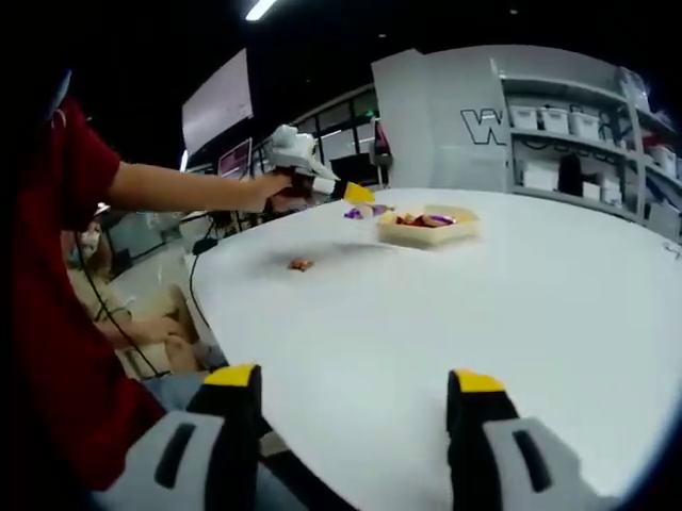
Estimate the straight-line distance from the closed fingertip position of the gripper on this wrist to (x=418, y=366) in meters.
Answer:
0.046

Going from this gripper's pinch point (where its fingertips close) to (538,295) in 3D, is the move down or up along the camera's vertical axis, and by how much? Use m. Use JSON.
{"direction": "up", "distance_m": 0.024}

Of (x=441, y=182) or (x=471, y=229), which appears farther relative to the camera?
(x=441, y=182)

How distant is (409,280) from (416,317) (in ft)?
0.245

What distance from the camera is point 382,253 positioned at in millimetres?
356

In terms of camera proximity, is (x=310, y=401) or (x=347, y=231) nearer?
(x=310, y=401)

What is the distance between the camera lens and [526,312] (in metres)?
0.166

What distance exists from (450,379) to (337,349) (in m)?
0.102

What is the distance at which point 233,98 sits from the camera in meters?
0.584

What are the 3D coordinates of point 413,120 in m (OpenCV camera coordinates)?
(0.748, -1.733, 2.146)

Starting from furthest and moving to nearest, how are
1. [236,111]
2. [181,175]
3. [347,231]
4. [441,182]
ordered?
[441,182] → [236,111] → [347,231] → [181,175]

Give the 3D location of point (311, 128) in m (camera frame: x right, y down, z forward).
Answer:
(-0.734, -2.653, 3.612)

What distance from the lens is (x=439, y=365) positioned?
143 mm

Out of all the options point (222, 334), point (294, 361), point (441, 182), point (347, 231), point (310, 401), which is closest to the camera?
point (310, 401)

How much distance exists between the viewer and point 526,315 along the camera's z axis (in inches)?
6.42

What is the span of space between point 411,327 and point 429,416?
9.0 cm

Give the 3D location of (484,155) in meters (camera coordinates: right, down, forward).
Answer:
(0.719, -0.601, 0.935)

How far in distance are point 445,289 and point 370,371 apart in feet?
0.444

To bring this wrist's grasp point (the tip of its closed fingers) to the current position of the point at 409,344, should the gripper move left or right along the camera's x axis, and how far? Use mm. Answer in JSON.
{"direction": "right", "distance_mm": 37}

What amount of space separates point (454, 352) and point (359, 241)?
1.033ft

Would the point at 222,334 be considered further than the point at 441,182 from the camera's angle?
No

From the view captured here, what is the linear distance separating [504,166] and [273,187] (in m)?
1.116

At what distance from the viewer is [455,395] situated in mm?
82

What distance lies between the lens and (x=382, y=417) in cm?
11.4

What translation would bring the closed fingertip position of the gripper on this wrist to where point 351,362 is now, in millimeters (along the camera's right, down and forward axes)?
(-11, 18, 35)

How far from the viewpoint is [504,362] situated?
127 millimetres

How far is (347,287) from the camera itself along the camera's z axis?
0.271m
